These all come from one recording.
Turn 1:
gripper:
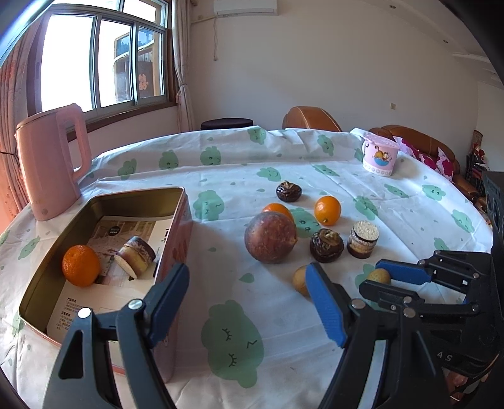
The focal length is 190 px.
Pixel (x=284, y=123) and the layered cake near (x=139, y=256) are 217.1 centimeters apart.
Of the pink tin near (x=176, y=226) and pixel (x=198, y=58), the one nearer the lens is the pink tin near (x=176, y=226).
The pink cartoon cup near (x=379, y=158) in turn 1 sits 36.2 centimeters from the camera.
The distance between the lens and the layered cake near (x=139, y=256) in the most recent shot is 15.2 centimeters.
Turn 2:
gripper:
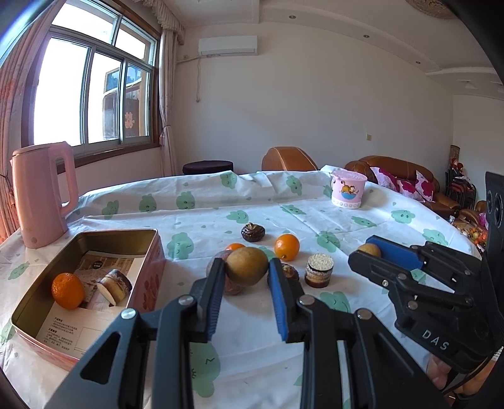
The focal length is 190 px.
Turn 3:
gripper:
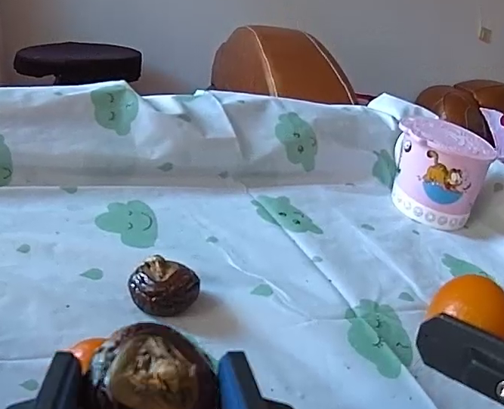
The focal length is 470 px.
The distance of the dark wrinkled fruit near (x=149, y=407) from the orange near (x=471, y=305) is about 11.2 centimeters.
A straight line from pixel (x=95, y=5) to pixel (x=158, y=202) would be 226.4 centimeters long.
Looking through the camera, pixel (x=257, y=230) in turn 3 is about 33.9 centimeters away.
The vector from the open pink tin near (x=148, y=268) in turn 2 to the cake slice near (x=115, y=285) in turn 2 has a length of 4.4 centimeters.
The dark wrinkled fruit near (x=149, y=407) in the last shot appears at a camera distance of 9.9 centimeters.
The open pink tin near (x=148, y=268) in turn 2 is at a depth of 17.9 centimeters.
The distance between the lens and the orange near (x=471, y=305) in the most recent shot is 14.6 centimeters.
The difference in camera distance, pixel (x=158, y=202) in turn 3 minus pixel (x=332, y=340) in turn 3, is 11.3 centimeters.
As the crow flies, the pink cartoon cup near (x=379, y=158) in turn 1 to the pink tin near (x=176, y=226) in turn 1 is 44.8 centimeters.
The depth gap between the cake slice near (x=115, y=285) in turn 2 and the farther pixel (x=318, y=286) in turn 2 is 4.6 centimeters.
